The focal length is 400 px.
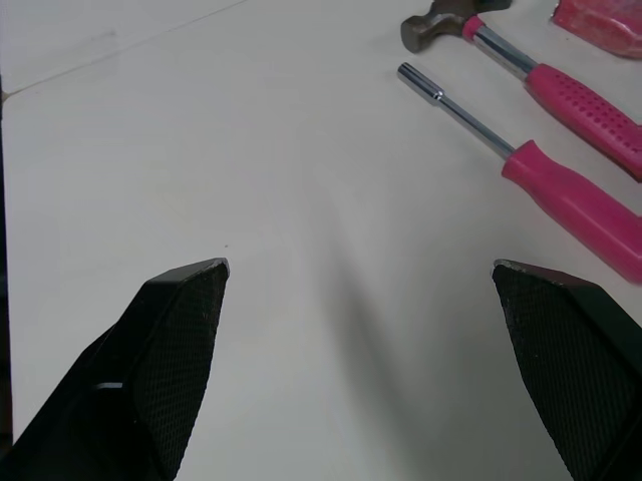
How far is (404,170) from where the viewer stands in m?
0.21

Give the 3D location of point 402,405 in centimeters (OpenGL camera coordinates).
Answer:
(3.4, -7.0, -16.7)

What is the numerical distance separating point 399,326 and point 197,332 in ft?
0.40

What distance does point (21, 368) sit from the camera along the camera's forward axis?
202mm

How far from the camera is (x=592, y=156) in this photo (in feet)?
0.65

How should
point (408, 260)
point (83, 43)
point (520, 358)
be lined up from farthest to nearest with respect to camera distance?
point (83, 43)
point (408, 260)
point (520, 358)

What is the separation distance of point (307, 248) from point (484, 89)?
0.14 m

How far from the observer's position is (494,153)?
207 millimetres

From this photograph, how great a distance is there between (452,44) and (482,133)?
2.72 inches

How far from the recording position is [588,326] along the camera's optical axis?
64mm

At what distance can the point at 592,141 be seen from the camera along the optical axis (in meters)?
0.20

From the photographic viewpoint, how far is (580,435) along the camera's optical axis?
6.5 centimetres

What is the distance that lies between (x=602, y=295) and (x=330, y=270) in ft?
0.44

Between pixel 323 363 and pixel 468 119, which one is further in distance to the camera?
pixel 468 119

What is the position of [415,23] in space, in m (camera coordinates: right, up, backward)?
(0.056, 0.132, -0.237)

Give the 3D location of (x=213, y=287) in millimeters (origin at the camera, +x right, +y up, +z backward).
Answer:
(-25, -11, -91)

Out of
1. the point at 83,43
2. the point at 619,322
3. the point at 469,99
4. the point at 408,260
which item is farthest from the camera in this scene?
the point at 83,43

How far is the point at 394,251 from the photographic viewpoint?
19.5 cm

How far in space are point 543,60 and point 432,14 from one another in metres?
0.07

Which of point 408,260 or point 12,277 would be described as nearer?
point 408,260

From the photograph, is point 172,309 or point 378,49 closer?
point 172,309

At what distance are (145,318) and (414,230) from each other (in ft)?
0.51

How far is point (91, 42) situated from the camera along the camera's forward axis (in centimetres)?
30.1
